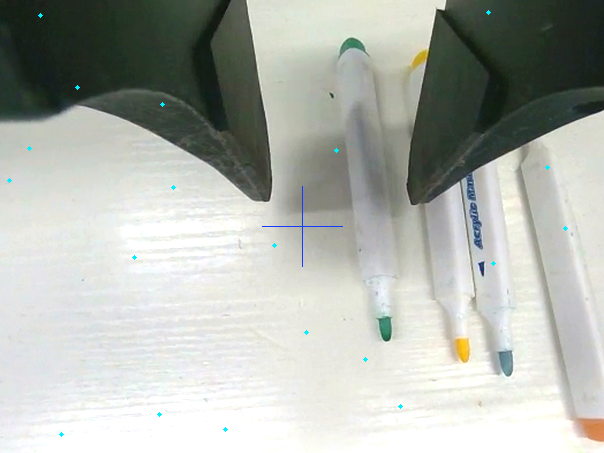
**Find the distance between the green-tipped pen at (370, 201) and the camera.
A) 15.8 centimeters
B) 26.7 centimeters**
A

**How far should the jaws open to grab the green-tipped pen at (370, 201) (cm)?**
1.3 centimeters

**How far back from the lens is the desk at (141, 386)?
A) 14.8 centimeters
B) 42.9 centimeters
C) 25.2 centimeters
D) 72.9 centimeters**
A

